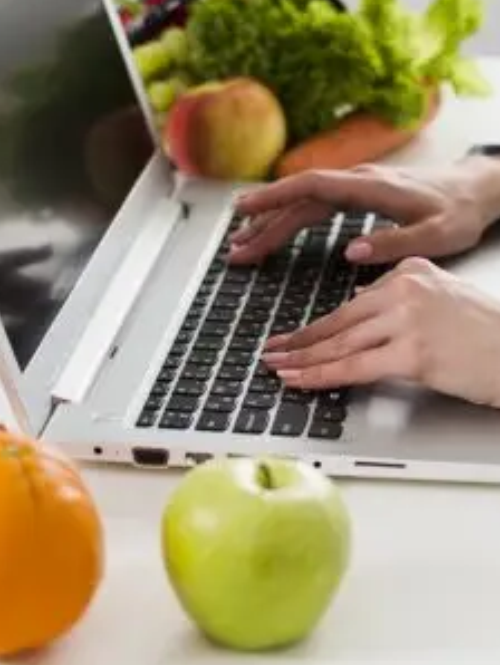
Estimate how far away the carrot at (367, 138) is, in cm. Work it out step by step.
Edge pixels: (274, 169), (435, 115)
Real span ≈ 14.2 cm
Span in the image = sqrt((435 - 274)^2 + (169 - 115)^2) = 170 px
Focal length ≈ 1800 px
Distance = focal length * real span / span in the image = 1800 * 14.2 / 170 = 150.4 cm
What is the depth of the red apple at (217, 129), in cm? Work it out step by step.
Edge pixels: (162, 130), (287, 130)
Real span ≈ 10.1 cm
Span in the image = 287 - 162 = 125 px
Distance = focal length * real span / span in the image = 1800 * 10.1 / 125 = 145.4 cm
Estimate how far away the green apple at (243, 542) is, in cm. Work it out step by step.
Edge pixels: (255, 458), (255, 650)
Real span ≈ 9.3 cm
Span in the image = 650 - 458 = 192 px
Distance = focal length * real span / span in the image = 1800 * 9.3 / 192 = 87.2 cm
